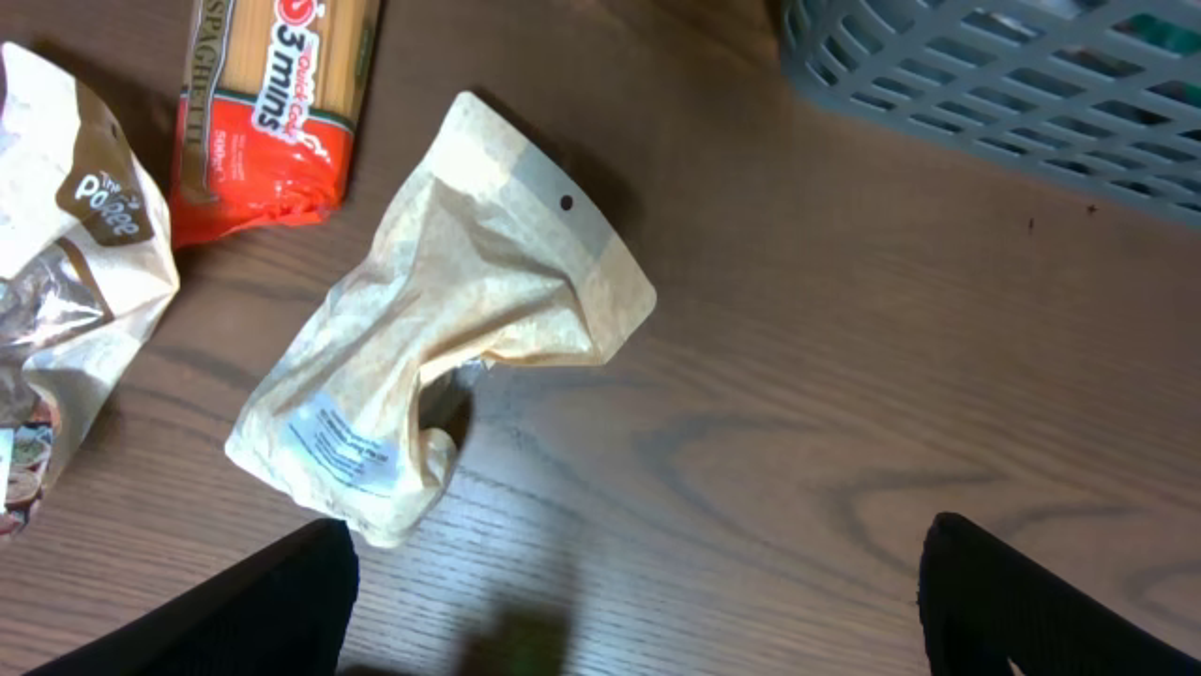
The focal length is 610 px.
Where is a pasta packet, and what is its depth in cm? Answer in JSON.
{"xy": [282, 49], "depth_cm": 28.4}
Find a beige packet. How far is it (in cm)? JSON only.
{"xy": [498, 278], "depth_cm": 28.8}
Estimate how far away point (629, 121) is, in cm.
33.2
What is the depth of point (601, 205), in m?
0.332
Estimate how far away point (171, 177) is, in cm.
31.4
